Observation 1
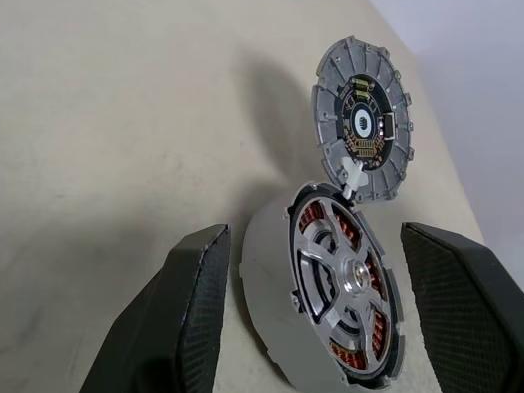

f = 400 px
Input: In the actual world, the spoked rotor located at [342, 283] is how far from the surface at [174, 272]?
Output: 100 mm
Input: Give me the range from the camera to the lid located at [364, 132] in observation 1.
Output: 216 mm
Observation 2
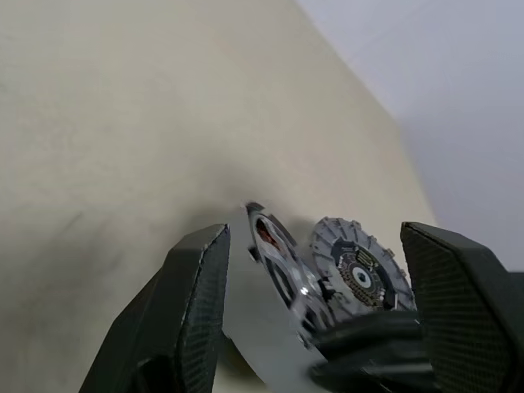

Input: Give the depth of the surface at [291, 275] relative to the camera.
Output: 154 mm
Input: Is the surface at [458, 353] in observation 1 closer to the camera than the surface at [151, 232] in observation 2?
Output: Yes
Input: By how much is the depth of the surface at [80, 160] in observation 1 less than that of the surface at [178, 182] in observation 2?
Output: 45 mm
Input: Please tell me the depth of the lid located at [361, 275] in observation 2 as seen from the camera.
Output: 198 mm
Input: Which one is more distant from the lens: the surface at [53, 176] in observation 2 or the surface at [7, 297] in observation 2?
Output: The surface at [53, 176] in observation 2
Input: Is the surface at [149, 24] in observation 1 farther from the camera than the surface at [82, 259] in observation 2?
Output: Yes
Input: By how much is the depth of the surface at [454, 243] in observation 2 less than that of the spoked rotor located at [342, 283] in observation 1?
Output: 81 mm
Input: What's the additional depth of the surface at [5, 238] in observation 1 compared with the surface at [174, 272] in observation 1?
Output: 22 mm
